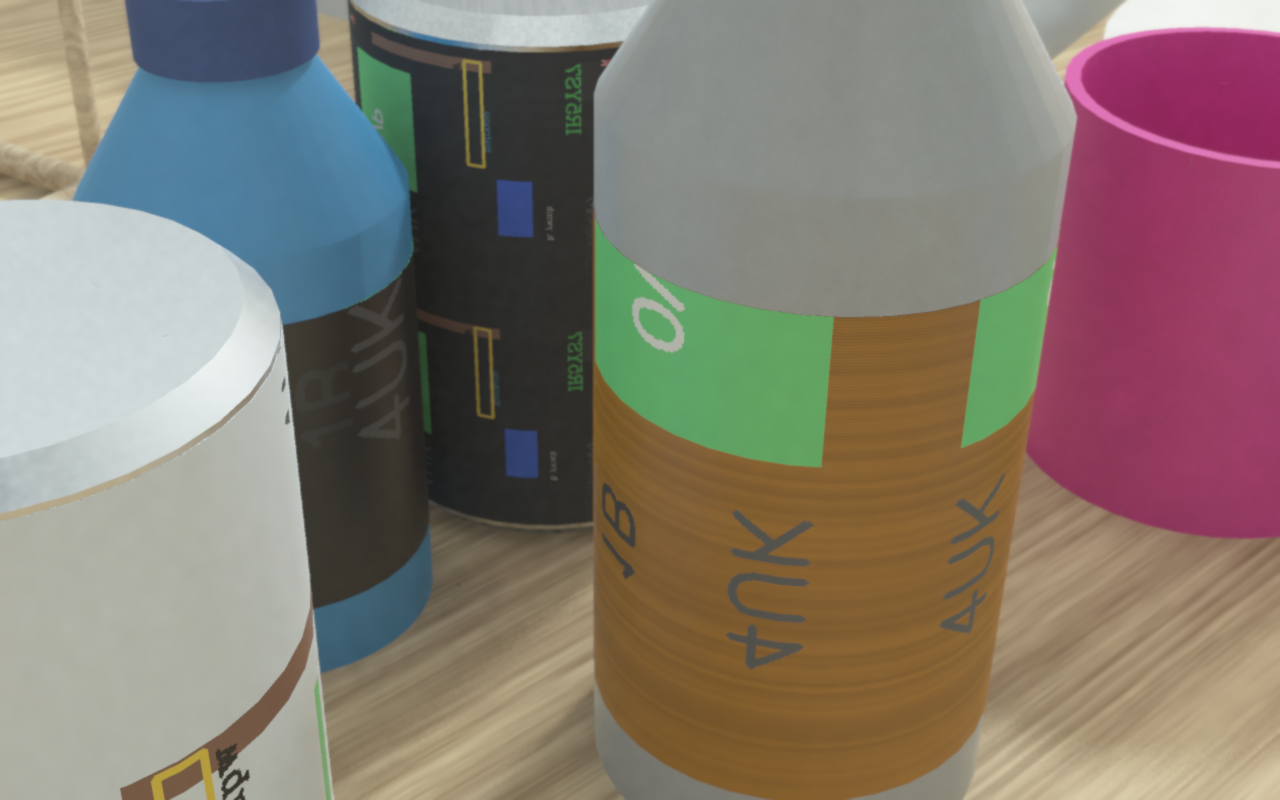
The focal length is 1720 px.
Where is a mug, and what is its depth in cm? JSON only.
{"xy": [1169, 285], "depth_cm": 33.3}
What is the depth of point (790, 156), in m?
0.216
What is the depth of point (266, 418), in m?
0.203
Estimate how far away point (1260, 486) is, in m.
0.349
